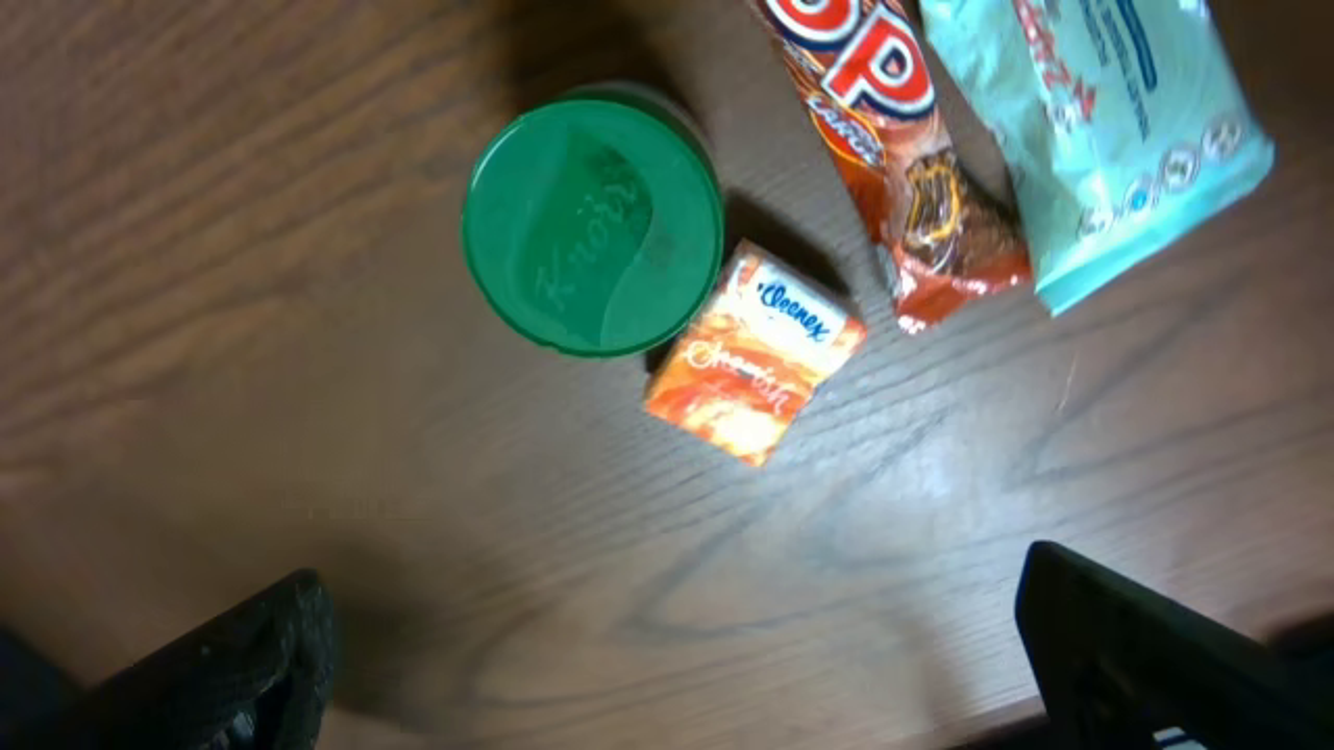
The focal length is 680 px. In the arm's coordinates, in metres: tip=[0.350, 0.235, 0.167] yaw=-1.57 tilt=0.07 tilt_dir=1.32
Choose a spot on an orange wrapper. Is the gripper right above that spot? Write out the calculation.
Orange wrapper: at (772, 340)
Spot straight below the gripper: (694, 277)
Error right in the image ≈ 0.028 m
Error up in the image ≈ -0.013 m
Image right, in the arm's axes = (cos(yaw), sin(yaw)) = (cos(-1.57), sin(-1.57)) = (0.001, -1.000)
Image up, in the arm's axes = (-sin(yaw), cos(yaw)) = (1.000, 0.001)
Move = error right × image right + error up × image up = 0.028 × (0.001, -1.000) + (-0.013) × (1.000, 0.001) = (-0.013, -0.028) m
Target = tip + move = (0.350, 0.235) + (-0.013, -0.028) = (0.337, 0.207) m
Distance to move = √((-0.013)² + (-0.028)²) = 0.031 m
Lined up (within 0.02 m)? 0.031 ≥ 0.02, so no
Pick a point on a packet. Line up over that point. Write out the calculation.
Packet: at (1095, 80)
Spot straight below the gripper: (694, 277)
Error right in the image ≈ 0.111 m
Error up in the image ≈ 0.070 m
Image right, in the arm's axes = (cos(yaw), sin(yaw)) = (cos(-1.57), sin(-1.57)) = (0.001, -1.000)
Image up, in the arm's axes = (-sin(yaw), cos(yaw)) = (1.000, 0.001)
Move = error right × image right + error up × image up = 0.111 × (0.001, -1.000) + 0.070 × (1.000, 0.001) = (0.070, -0.111) m
Target = tip + move = (0.350, 0.235) + (0.070, -0.111) = (0.420, 0.124) m
Distance to move = √(0.070² + (-0.111)²) = 0.131 m
Lined up before the move (within 0.02 m)? 0.131 ≥ 0.02, so no
